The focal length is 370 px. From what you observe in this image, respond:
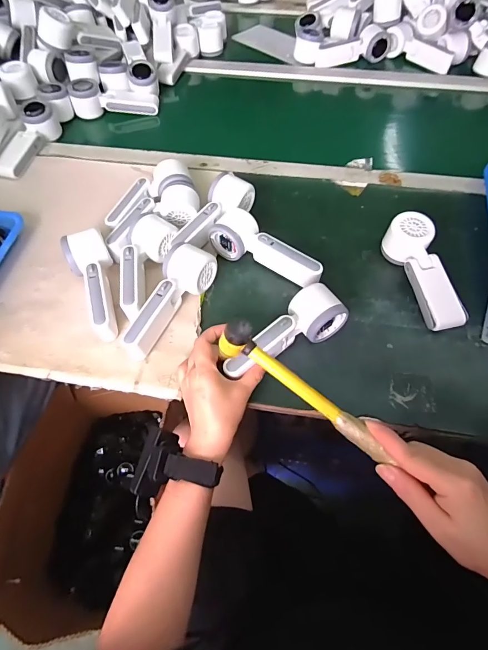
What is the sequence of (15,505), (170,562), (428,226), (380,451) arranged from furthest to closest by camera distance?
1. (15,505)
2. (428,226)
3. (170,562)
4. (380,451)

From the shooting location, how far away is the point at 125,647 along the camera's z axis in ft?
1.037

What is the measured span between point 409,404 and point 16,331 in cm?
50.9

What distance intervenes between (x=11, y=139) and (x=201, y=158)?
0.348m

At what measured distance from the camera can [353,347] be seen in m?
0.471

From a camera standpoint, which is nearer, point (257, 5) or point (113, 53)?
point (113, 53)

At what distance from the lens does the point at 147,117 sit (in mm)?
757

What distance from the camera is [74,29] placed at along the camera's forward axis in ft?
2.377

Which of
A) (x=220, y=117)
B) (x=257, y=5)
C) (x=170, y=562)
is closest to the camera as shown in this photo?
(x=170, y=562)

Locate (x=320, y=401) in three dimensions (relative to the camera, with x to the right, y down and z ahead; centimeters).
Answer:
(6.8, 6.9, 32.7)

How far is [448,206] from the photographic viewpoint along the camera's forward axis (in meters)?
0.585

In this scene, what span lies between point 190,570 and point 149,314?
0.909ft

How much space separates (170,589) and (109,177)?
0.617m

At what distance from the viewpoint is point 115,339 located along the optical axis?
1.544 feet

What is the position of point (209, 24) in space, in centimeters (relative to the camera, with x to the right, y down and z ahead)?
(-8.0, -70.1, 85.4)

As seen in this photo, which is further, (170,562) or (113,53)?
(113,53)

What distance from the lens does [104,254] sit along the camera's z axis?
507 millimetres

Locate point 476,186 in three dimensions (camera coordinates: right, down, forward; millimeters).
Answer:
(375, -223, 593)

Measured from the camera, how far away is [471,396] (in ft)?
1.411

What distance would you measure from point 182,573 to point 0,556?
47.5 cm

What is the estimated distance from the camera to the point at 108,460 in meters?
0.930

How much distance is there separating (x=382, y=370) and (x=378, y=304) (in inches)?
3.89

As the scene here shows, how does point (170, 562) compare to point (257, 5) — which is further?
point (257, 5)
